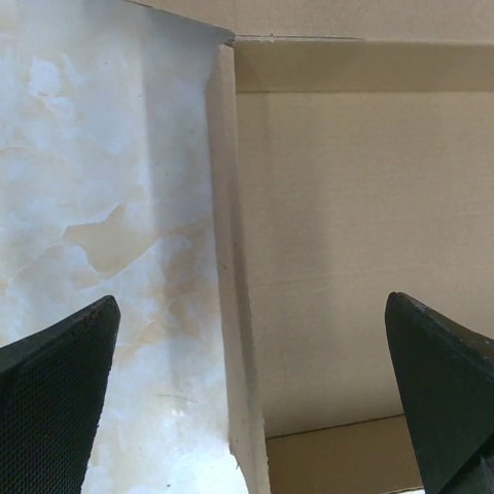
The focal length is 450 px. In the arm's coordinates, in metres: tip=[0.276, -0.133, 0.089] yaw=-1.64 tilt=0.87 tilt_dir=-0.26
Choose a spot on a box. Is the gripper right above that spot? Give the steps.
Box: pixel (445, 136)
Where the gripper would land: (225, 285)
Gap right in the picture ≈ 0.124 m
Gap up in the picture ≈ 0.079 m
Picture right, in the arm's axes = (cos(yaw), sin(yaw)) = (cos(-1.64), sin(-1.64)) = (-0.069, -0.998)
Picture up, in the arm's axes = (-sin(yaw), cos(yaw)) = (0.998, -0.069)
Move = gap right × picture right + gap up × picture up = 0.124 × (-0.069, -0.998) + 0.079 × (0.998, -0.069) = (0.070, -0.129) m
Target = tip + move = (0.276, -0.133) + (0.070, -0.129) = (0.346, -0.262) m
Distance to move = √(0.070² + (-0.129)²) = 0.147 m
Lined up (within 0.02 m)? 0.147 ≥ 0.02, so no
